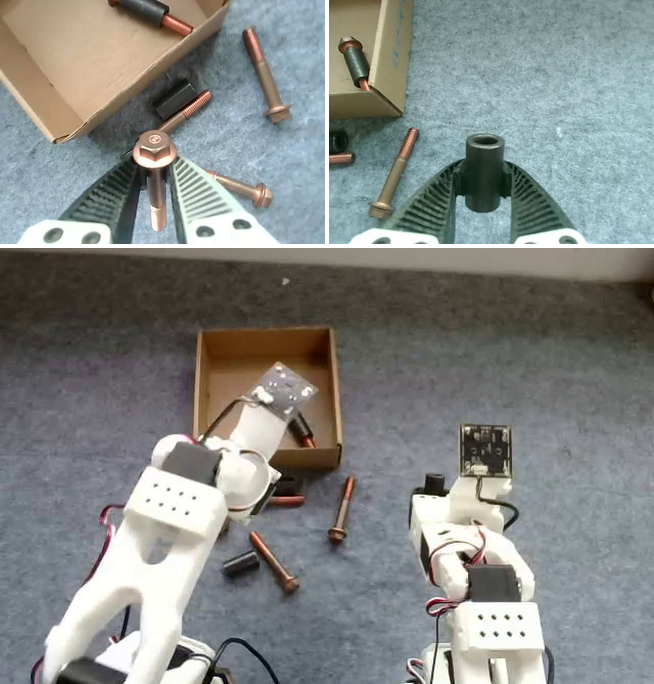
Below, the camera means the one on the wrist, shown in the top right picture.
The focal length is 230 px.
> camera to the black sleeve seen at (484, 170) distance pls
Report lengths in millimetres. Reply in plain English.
From where the picture was taken, the black sleeve seen at (484, 170) is about 107 mm away.
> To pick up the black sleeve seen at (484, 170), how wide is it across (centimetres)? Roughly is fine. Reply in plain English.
Side to side, the width of the black sleeve seen at (484, 170) is about 2 cm.
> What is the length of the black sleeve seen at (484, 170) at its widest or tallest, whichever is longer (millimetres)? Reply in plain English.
End to end, the black sleeve seen at (484, 170) spans about 38 mm.
